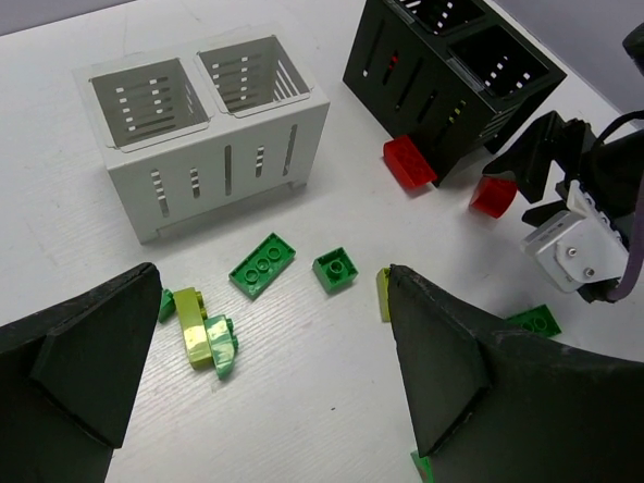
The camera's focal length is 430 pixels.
Which way the yellow-green lego at pixel (190, 309) moves to reach the black box at pixel (440, 69), left or right in the image: right.
The way the black box at pixel (440, 69) must go, vertically in the frame, to land at the yellow-green lego at pixel (190, 309) is down.
